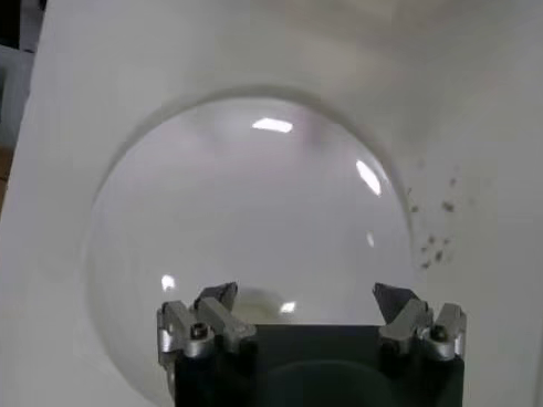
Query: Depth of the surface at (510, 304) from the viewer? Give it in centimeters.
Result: That's 40.8 centimeters.
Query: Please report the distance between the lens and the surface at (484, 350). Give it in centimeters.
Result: 40.5 centimeters or so.
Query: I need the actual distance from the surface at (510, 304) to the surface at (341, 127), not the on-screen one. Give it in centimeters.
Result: About 29.1 centimeters apart.
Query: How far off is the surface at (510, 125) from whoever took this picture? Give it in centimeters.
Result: I'd estimate 41.0 centimeters.
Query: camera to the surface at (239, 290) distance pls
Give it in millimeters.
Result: Close to 372 millimeters.
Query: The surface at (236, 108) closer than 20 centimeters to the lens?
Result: No.
